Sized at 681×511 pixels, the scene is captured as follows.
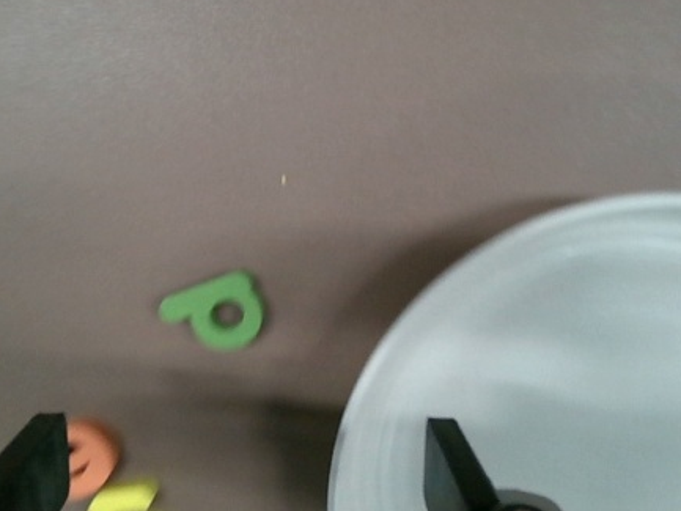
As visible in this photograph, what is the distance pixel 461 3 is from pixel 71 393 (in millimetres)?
192

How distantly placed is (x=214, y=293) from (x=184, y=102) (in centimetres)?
6.5

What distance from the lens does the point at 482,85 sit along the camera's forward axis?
0.660ft

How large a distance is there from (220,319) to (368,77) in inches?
3.83

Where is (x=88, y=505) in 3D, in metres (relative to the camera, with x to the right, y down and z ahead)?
(-0.093, 0.093, 0.224)

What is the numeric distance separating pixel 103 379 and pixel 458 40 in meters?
0.171

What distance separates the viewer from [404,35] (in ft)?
0.649

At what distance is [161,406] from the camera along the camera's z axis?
0.218 m

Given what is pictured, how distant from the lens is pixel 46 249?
0.207 meters

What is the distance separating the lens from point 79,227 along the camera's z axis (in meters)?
0.206

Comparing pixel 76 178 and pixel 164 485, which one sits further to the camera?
pixel 164 485

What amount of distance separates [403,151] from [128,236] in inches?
3.90

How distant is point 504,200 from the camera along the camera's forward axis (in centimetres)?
20.8

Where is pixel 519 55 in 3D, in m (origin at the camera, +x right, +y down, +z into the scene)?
(0.059, -0.066, 0.200)

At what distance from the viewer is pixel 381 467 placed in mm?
211

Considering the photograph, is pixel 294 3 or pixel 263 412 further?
pixel 263 412

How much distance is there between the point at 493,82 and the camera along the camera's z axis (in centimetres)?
20.1

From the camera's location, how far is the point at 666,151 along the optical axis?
0.207 m

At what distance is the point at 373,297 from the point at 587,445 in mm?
89

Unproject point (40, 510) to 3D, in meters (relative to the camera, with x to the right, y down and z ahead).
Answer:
(-0.066, 0.056, 0.132)
